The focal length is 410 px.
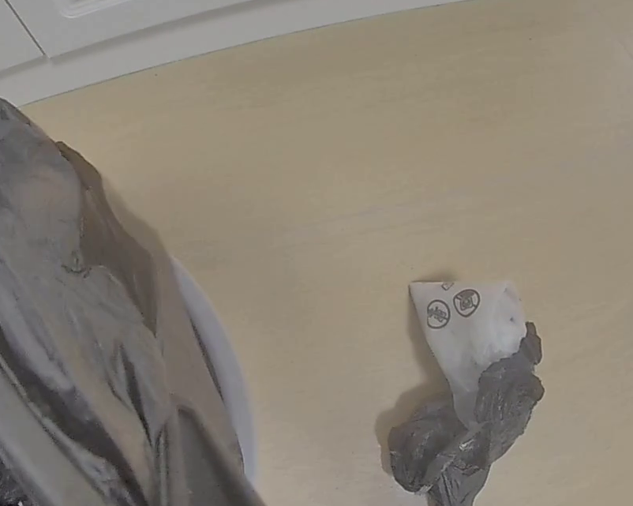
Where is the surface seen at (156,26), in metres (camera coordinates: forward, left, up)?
(0.406, 0.170, 0.265)

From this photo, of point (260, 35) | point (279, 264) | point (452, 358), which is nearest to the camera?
point (452, 358)

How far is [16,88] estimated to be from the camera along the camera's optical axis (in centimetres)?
40.3

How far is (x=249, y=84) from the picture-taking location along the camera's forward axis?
1.553 ft

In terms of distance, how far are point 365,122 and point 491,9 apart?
0.28 m

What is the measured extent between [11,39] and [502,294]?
549 mm

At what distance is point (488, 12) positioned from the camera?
1.753ft

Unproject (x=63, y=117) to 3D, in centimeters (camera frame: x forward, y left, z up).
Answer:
(44.1, 32.0, 17.6)

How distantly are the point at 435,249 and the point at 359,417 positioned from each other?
17.5 cm

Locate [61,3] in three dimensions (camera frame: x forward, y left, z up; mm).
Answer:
(317, 247, 263)

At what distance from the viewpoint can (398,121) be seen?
47.4cm

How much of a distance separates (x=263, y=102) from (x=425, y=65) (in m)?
0.21

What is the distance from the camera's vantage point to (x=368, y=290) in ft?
1.37

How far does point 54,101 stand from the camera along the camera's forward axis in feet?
1.46

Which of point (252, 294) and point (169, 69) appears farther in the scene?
point (169, 69)

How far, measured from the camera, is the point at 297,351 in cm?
39.6

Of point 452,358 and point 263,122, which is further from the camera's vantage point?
point 263,122

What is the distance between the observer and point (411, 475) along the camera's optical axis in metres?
0.34

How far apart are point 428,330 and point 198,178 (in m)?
0.28

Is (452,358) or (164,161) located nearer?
(452,358)

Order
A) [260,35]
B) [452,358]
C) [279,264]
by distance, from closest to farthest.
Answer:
1. [452,358]
2. [279,264]
3. [260,35]

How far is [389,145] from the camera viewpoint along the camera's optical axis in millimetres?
464

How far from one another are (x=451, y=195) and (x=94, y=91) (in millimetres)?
452
